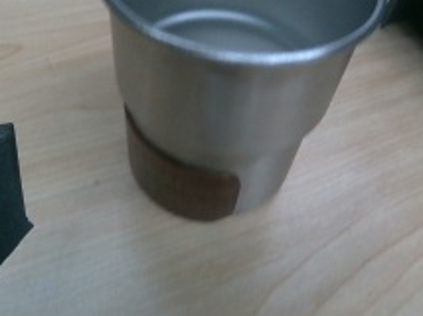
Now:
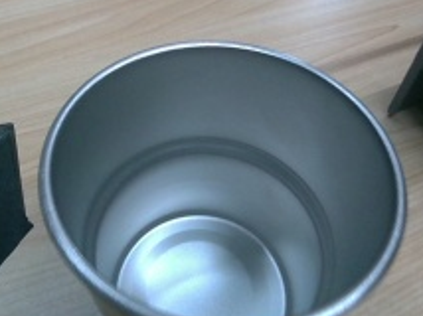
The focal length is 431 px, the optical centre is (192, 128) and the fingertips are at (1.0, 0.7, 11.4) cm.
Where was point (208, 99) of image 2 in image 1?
out of view
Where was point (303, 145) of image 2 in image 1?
[303, 1]
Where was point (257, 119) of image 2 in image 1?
out of view
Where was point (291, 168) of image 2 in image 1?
[292, 27]
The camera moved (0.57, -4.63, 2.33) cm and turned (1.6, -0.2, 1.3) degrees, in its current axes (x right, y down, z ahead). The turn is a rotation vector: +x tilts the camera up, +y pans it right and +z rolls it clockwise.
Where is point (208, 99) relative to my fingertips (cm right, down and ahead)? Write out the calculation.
Match in image 1: out of view, so can't triangulate
Depth ~ 13.1 cm
Right of the camera = (x - centre x) * depth / focal length = (208 - 192) * 13.1 / 431 = 0.5 cm
Down from the camera = (y - centre y) * depth / focal length = (99 - 128) * 13.1 / 431 = -0.9 cm
Offset = (right, down, depth) - fingertips = (0.5, -0.9, 13.1) - (1.0, 0.7, 11.4) = (-0.5, -1.6, 1.7) cm
Between the fingers? no
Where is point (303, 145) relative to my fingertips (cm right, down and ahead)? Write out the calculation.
Match in image 1: (303, 1)
Lens distortion: small
With the camera's turn undone = (303, 1) rotated by (-1.6, 0.2, -1.3) degrees = (301, 11)
Parallax in y = 11 - 145 = -134 px
Pixels from centre = 11 - 128 = -117 px
Depth = (focal length * move down - pixels from centre * move ahead) / parallax = (431 * (-4.63) - (-117) * 2.33) / (-134) = (-1995.53 - (-272.61)) / (-134) = -1722.92 / (-134) = 12.9 cm
Right of the camera = (x - centre x) * depth / focal length = (303 - 192) * 12.9 / 431 = 3.3 cm
Down from the camera = (y - centre y) * depth / focal length = (145 - 128) * 12.9 / 431 = 0.5 cm
Offset = (right, down, depth) - fingertips = (3.3, 0.5, 12.9) - (1.0, 0.7, 11.4) = (2.3, -0.2, 1.5) cm
Between the fingers? no
